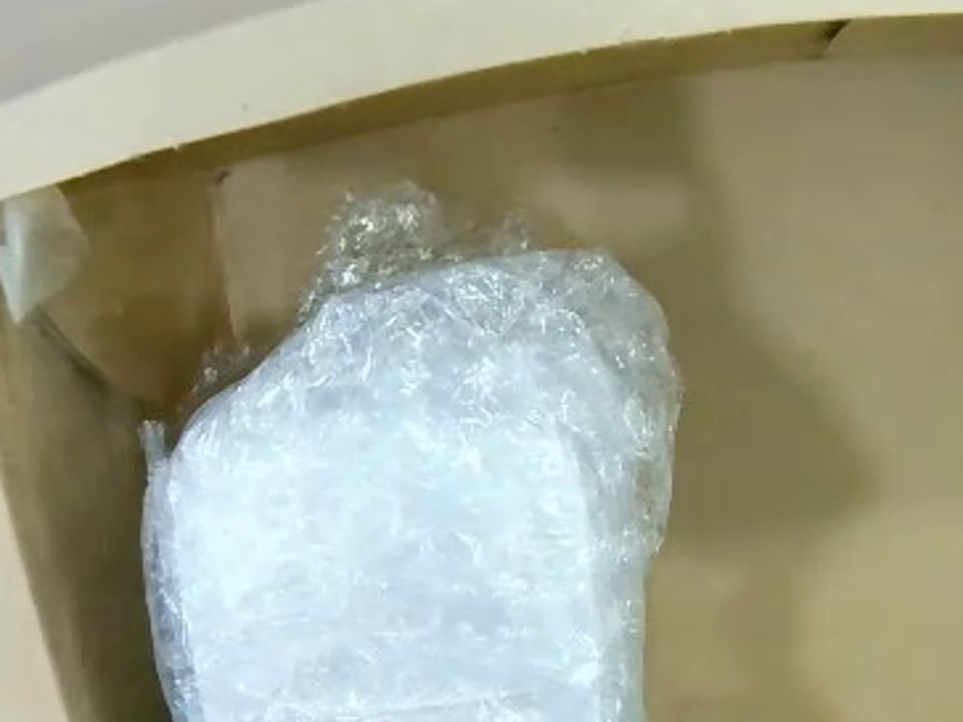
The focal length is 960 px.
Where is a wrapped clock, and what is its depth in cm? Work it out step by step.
Pixel: (424, 688)
Edge pixels: (156, 628), (641, 671)
Size in pixels = sqrt((641 - 156)^2 + (671 - 628)^2) = 487 px
Real size ≈ 5.6 cm
Depth = focal length * real size / size in pixels = 960 * 5.6 / 487 = 11.0 cm
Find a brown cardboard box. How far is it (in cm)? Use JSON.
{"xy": [895, 366], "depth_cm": 17.5}
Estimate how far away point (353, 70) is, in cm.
9.6
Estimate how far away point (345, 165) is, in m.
0.180
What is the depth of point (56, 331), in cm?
12.3
